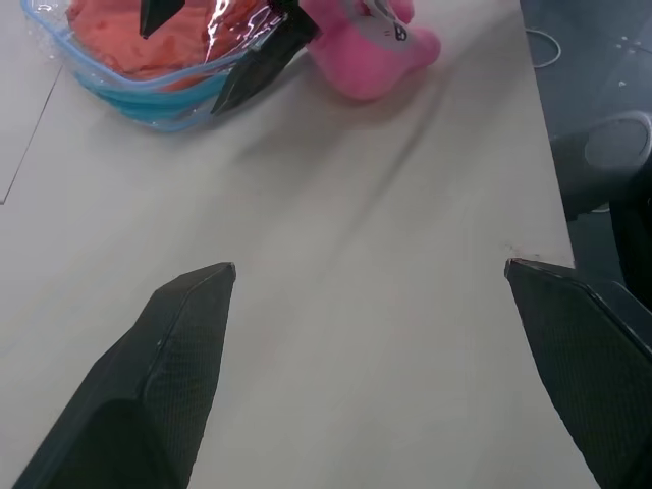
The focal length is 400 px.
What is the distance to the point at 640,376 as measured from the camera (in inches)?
2.36

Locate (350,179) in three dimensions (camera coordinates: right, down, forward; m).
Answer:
(0.017, -0.046, 0.279)

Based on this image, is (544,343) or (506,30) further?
(506,30)

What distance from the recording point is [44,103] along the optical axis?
0.339 metres

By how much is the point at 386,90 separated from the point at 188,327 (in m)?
0.274

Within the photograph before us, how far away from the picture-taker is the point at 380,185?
0.901 ft

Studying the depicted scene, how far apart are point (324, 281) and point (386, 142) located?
11.6 centimetres

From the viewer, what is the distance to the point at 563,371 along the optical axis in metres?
0.077

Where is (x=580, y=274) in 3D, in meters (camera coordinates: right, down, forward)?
(0.050, 0.006, 0.079)

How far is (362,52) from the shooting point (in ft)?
0.886

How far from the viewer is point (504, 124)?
29.1cm

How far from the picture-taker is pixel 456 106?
30.1cm

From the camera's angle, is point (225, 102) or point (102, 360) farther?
point (225, 102)

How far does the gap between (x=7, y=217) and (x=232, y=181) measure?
0.178 m

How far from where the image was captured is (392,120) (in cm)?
29.8

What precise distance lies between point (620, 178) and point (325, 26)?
31.5cm

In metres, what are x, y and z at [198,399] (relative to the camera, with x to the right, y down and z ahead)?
(-0.023, 0.028, 0.073)

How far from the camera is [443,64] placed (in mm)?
320

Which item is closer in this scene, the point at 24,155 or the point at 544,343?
the point at 544,343

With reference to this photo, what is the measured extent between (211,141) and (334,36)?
116 mm

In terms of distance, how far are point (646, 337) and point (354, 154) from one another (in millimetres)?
241
